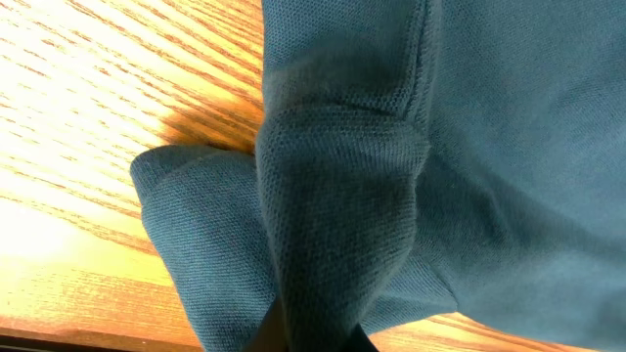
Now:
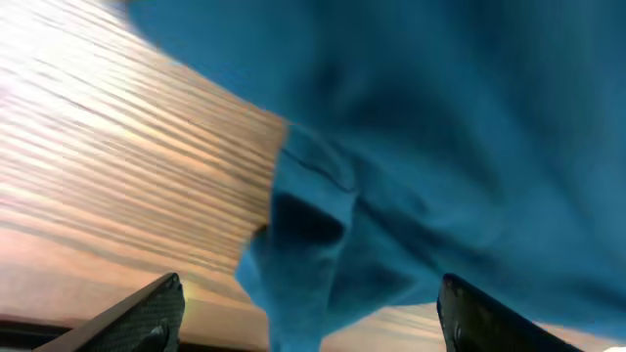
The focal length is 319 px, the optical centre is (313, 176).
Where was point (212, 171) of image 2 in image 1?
[239, 104]
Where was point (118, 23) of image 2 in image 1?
out of view
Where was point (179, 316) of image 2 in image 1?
on the gripper
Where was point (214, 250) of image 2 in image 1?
hidden
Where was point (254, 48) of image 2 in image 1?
out of view
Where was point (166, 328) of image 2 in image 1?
on the gripper
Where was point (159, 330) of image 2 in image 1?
on the gripper
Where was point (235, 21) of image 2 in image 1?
out of view
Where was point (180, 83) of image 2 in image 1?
out of view
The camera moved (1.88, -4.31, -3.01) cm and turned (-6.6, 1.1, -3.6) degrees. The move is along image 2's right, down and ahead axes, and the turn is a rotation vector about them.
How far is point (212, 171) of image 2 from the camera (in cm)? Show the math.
In image 1: (239, 104)
Lens distortion: small
Corrected for the turn = (239, 104) rotated by (6.6, -1.1, 3.6) degrees = (236, 59)
Disparity in y = 59 - 171 = -112 px
Pixels from centre = 59 - 176 = -117 px
Depth = (focal length * move down - pixels from centre * move ahead) / disparity = (319 * (-4.31) - (-117) * (-3.01)) / (-112) = (-1374.89 - 352.17) / (-112) = -1727.06 / (-112) = 15.4 cm
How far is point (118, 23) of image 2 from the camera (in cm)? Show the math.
In image 1: out of view, so can't triangulate
Depth by eye: about 10.6 cm
